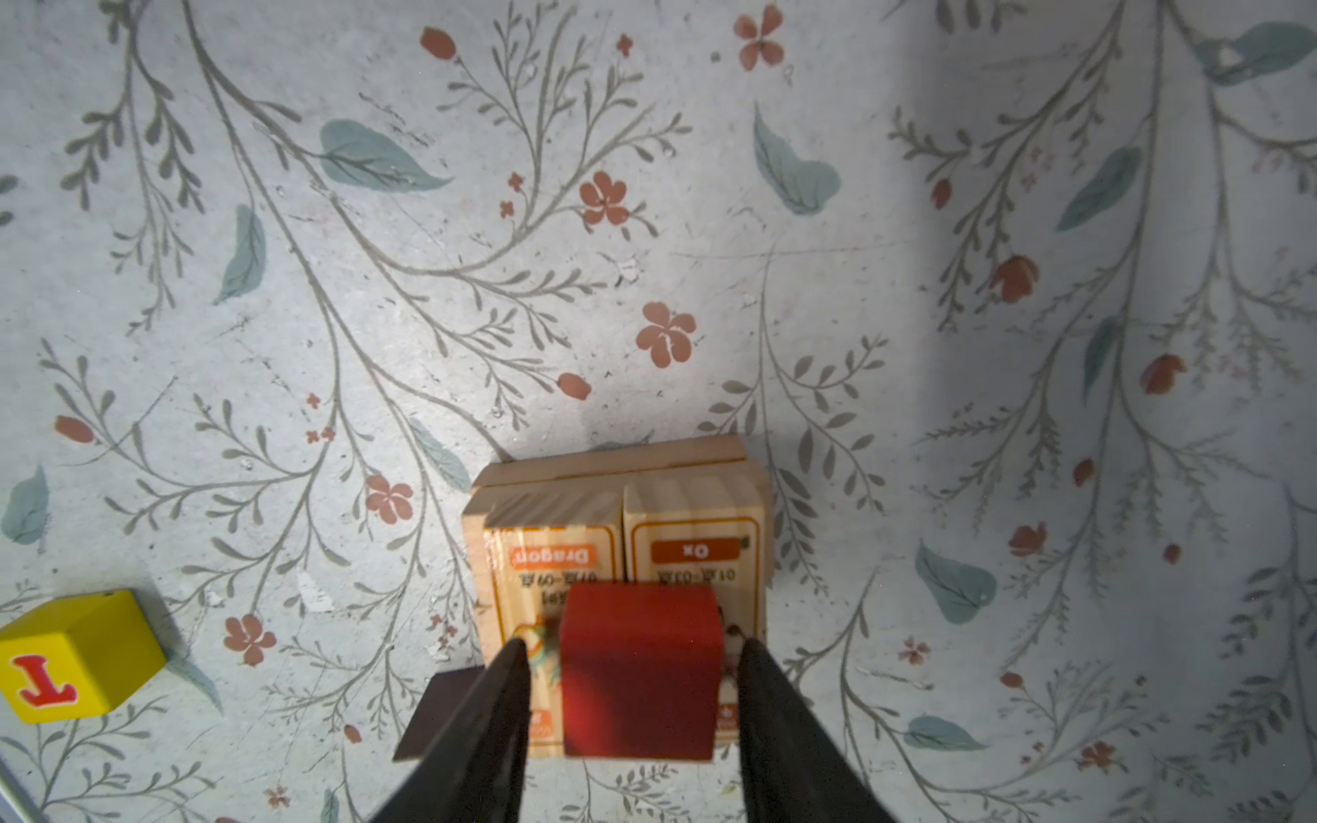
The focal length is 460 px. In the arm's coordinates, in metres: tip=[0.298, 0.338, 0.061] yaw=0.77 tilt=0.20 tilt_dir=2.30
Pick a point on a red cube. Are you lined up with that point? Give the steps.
Red cube: pixel (638, 632)
Going straight down, the gripper lands at: (629, 666)
Gap right in the image ≈ 0.001 m
Gap up in the image ≈ 0.013 m
Image right, in the arm's axes = (cos(yaw), sin(yaw)) = (cos(0.77), sin(0.77)) = (0.718, 0.696)
Image up, in the arm's axes = (-sin(yaw), cos(yaw)) = (-0.696, 0.718)
Move = gap right · image right + gap up · image up = 0.001 · (0.718, 0.696) + 0.013 · (-0.696, 0.718) = (-0.008, 0.010) m
New position = tip + move = (0.298, 0.338) + (-0.008, 0.010) = (0.290, 0.348) m
Length of the move = √((-0.008)² + 0.010²) = 0.013 m
Lined up (within 0.02 m)? 0.013 < 0.02, so yes
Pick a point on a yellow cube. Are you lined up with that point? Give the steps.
Yellow cube: pixel (98, 653)
Going straight down, the gripper lands at: (629, 666)
Gap right in the image ≈ -0.161 m
Gap up in the image ≈ -0.033 m, after correcting for the viewing angle (in raw pixels, the point is above the landing spot)
Image right, in the arm's axes = (cos(yaw), sin(yaw)) = (cos(0.77), sin(0.77)) = (0.718, 0.696)
Image up, in the arm's axes = (-sin(yaw), cos(yaw)) = (-0.696, 0.718)
Move = gap right · image right + gap up · image up = -0.161 · (0.718, 0.696) + (-0.033) · (-0.696, 0.718) = (-0.093, -0.136) m
New position = tip + move = (0.298, 0.338) + (-0.093, -0.136) = (0.205, 0.202) m
Length of the move = √((-0.093)² + (-0.136)²) = 0.165 m
Lined up (within 0.02 m)? 0.165 ≥ 0.02, so no
